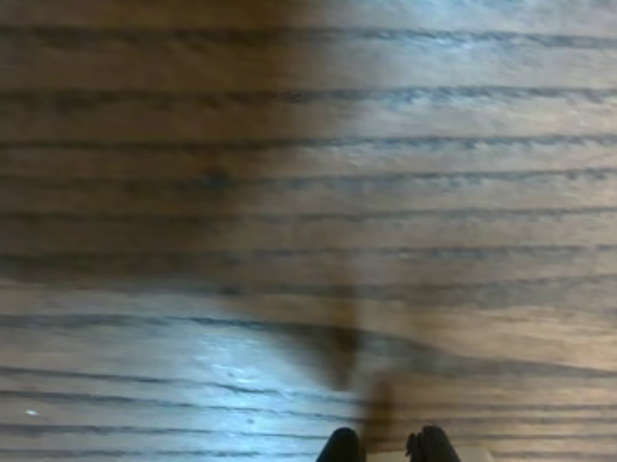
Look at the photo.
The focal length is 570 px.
I need to know: is the point at <235, 66> over 5.9 inches from the camera? Yes or no? no
I need to know: is the point at <369, 91> over 1.3 inches from the camera? Yes or no? yes
I need to know: is the point at <560, 252> over 2 inches from the camera? Yes or no? yes
I need to know: is the point at <65, 344> over 5 inches from the camera? Yes or no? no
